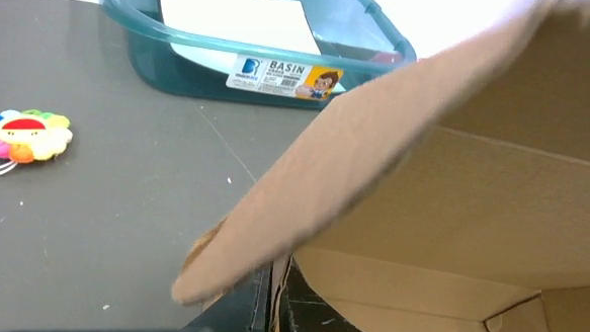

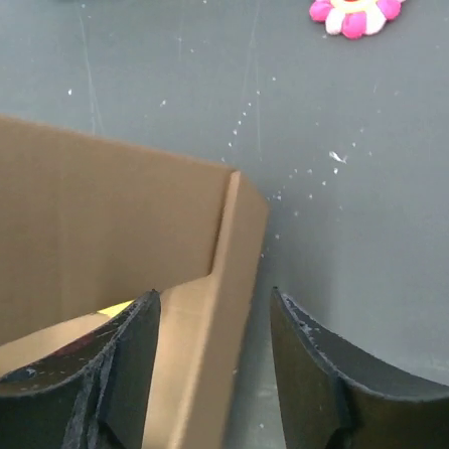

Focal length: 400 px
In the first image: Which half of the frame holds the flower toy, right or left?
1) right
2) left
2
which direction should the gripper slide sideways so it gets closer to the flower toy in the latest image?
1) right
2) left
1
